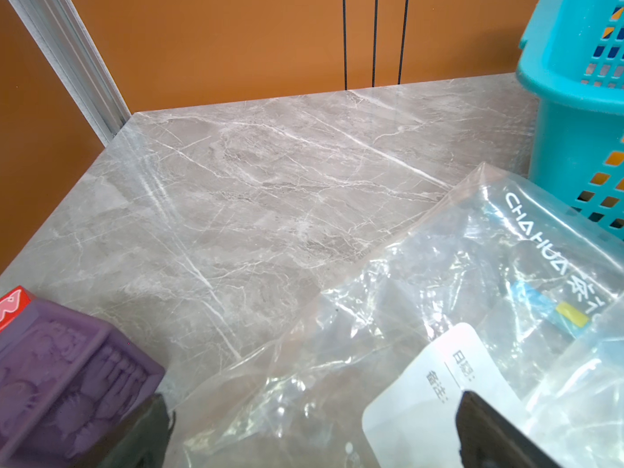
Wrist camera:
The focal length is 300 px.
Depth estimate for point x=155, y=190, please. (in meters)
It's about 0.299 m away.

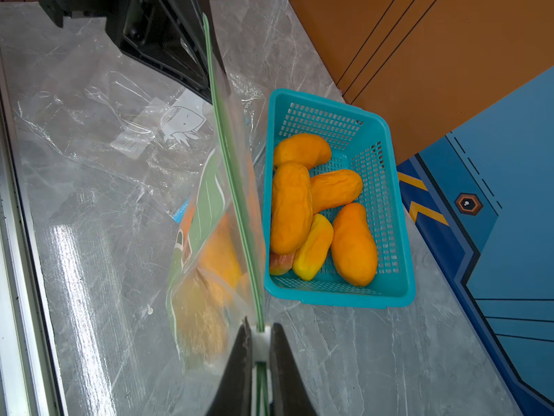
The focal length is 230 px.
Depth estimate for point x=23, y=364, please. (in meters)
It's about 0.289 m away.

